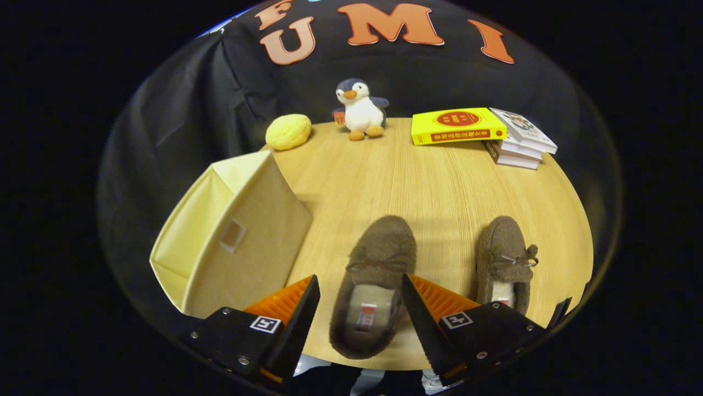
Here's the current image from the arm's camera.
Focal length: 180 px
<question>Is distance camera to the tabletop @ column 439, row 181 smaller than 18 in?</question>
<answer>Yep.</answer>
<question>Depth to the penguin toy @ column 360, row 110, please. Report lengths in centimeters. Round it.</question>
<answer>Approx. 46 cm.</answer>
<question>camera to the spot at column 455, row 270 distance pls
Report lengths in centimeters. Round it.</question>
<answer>Approx. 23 cm.</answer>
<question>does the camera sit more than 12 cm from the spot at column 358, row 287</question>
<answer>Yep.</answer>
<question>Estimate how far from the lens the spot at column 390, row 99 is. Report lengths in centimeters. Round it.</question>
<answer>Approx. 59 cm.</answer>
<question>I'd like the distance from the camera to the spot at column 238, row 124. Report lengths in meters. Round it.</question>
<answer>Approx. 0.75 m.</answer>
